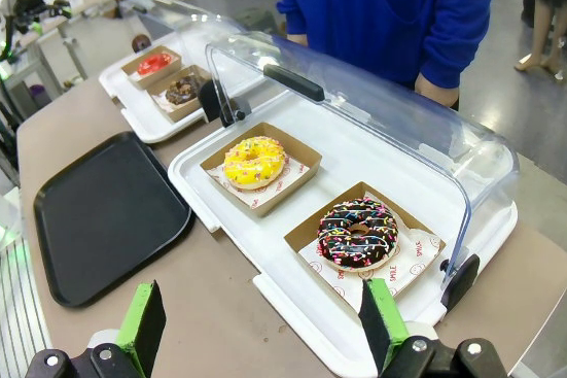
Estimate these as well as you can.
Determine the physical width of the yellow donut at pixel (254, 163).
Close to 9.2 cm.

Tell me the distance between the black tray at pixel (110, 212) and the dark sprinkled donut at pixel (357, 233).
Straight line: 41.3 cm.

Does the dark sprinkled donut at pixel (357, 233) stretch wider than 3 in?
yep

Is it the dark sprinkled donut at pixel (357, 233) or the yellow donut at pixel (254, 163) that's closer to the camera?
That's the dark sprinkled donut.

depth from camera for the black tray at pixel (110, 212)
Close to 58.2 cm.

